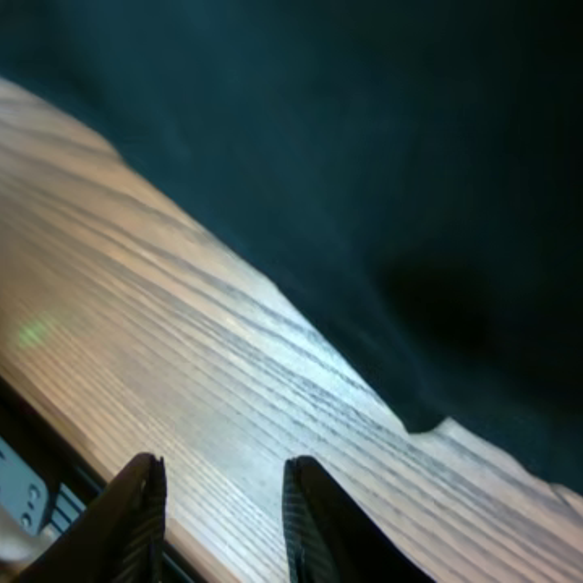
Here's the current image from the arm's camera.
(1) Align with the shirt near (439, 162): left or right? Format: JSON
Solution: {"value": "right"}
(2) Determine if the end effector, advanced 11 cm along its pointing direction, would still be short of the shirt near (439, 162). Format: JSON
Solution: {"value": false}
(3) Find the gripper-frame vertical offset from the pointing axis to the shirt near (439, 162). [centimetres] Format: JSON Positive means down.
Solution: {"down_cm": -4.4}
